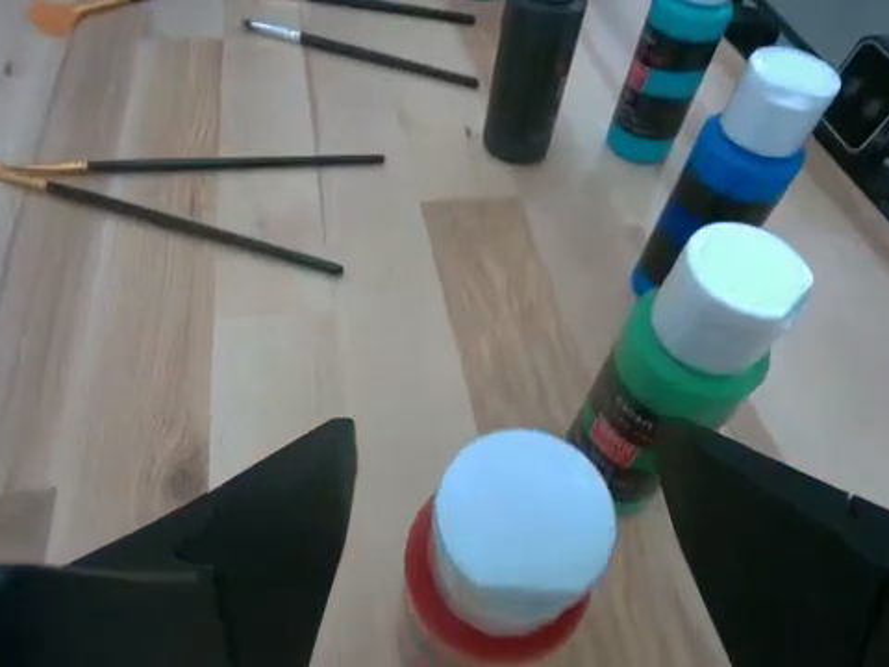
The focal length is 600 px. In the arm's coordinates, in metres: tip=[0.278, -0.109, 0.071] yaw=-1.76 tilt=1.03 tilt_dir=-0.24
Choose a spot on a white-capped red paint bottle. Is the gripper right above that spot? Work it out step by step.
White-capped red paint bottle: pixel (506, 545)
Going straight down, the gripper lands at: (475, 588)
Error right in the picture ~ -0.005 m (measured in the arm's xy plane; from this camera angle, the point appears right of the landing spot)
Error up in the picture ~ -0.022 m (measured in the arm's xy plane; from this camera angle, the point appears above the landing spot)
Picture right, in the arm's axes = (cos(yaw), sin(yaw)) = (cos(-1.76), sin(-1.76)) = (-0.188, -0.982)
Picture up, in the arm's axes = (-sin(yaw), cos(yaw)) = (0.982, -0.188)
Move = error right * picture right + error up * picture up = -0.005 * (-0.188, -0.982) + (-0.022) * (0.982, -0.188) = (-0.021, 0.009) m
New position = tip + move = (0.278, -0.109) + (-0.021, 0.009) = (0.257, -0.100) m
Length of the move = sqrt((-0.021)**2 + 0.009**2) = 0.023 m
Lined up (within 0.02 m)? 0.023 >= 0.02, so no
